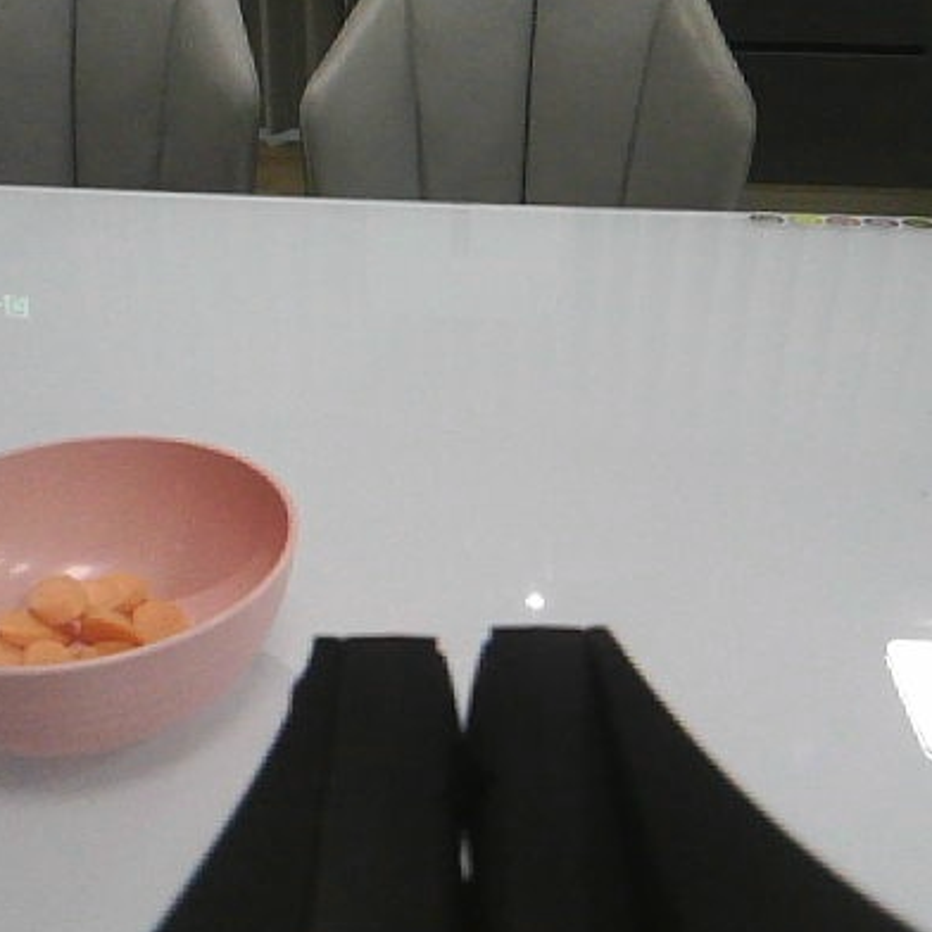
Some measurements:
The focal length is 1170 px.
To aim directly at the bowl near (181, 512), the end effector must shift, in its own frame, down.
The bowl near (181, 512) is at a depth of 42 centimeters.
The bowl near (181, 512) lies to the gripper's left.
